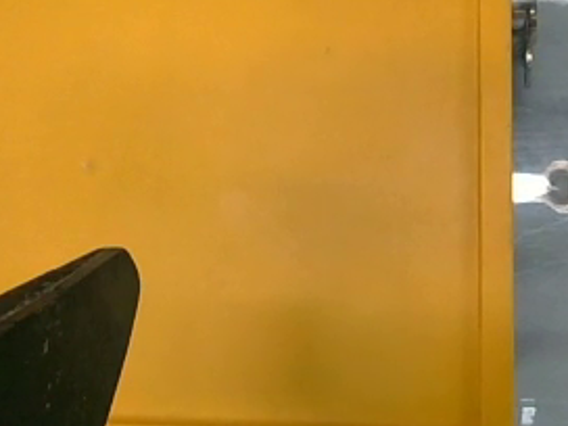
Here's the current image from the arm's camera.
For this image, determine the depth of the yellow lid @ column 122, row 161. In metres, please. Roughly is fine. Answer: 0.23 m
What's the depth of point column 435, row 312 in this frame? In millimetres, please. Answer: 199 mm
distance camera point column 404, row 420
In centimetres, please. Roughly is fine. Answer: 20 cm
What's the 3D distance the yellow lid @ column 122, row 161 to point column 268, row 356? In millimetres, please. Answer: 65 mm
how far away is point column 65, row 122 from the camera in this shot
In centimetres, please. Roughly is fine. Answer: 23 cm
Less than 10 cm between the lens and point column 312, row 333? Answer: no
